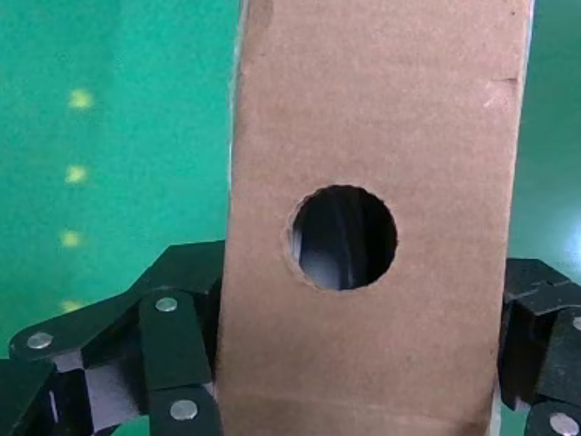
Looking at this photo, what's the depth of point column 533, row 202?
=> Approx. 62.7 cm
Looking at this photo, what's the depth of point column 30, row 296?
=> Approx. 49.6 cm
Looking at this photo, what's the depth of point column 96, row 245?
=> Approx. 51.1 cm
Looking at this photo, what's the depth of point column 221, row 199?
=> Approx. 54.0 cm
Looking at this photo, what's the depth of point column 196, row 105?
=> Approx. 53.8 cm
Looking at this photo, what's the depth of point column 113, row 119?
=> Approx. 51.8 cm
